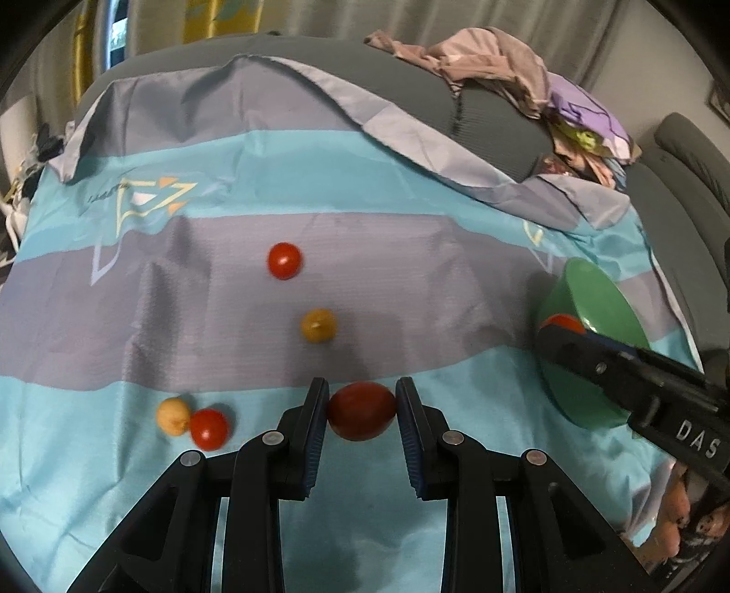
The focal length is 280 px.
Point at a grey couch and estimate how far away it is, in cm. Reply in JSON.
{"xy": [411, 82], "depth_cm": 37.4}
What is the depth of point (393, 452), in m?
0.178
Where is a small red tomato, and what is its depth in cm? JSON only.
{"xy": [284, 260], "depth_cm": 22.6}
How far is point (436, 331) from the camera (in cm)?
23.7
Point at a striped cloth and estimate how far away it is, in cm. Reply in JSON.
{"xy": [137, 319], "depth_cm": 15.7}
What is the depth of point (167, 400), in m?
0.145
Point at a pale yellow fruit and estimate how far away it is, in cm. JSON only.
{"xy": [173, 415], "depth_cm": 14.0}
